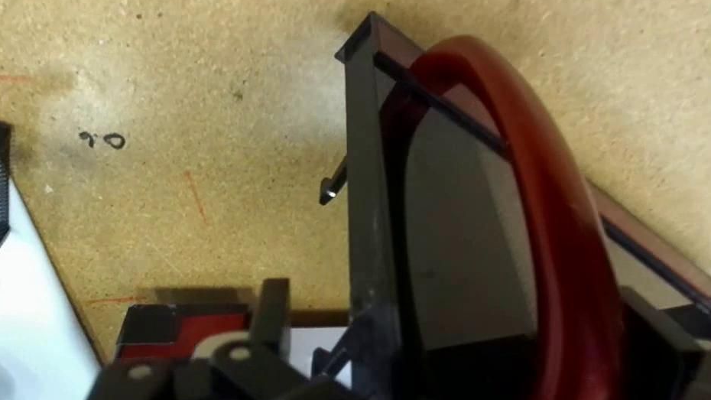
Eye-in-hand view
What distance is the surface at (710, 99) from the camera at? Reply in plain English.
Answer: About 14.4 inches from the camera.
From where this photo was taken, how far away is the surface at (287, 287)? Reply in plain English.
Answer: I'd estimate 5.9 inches.
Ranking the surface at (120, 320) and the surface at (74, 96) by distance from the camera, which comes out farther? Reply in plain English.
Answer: I think the surface at (120, 320).
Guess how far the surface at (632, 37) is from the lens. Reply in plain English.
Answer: Somewhere near 13.3 inches.
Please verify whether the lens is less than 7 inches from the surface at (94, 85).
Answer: no
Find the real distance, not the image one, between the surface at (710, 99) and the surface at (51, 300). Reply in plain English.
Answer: They're about 20.6 inches apart.
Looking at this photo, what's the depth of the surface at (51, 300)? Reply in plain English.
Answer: Depth: 18.7 inches.
